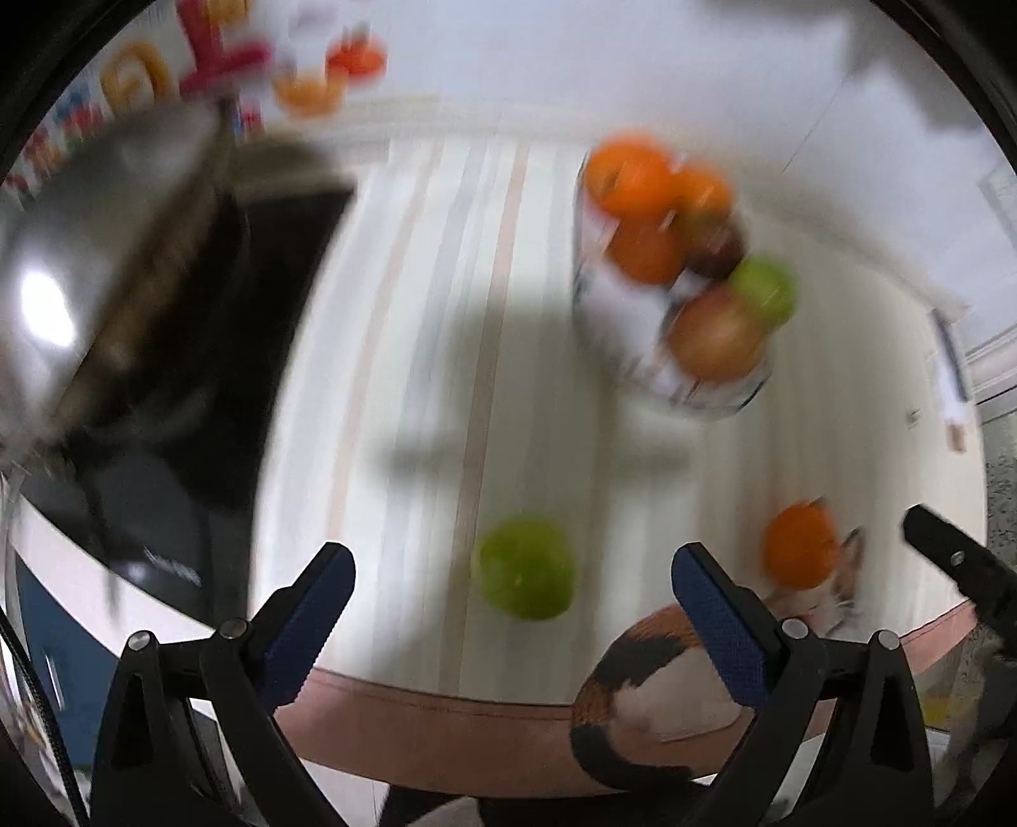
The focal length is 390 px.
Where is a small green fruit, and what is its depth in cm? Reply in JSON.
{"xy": [524, 567], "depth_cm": 18.9}
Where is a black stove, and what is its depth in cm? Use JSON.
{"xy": [185, 506], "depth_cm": 22.0}
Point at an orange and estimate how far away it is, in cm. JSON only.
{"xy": [799, 541], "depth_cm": 20.0}
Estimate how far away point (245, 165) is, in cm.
29.7
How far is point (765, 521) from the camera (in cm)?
24.3
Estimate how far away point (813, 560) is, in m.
0.19
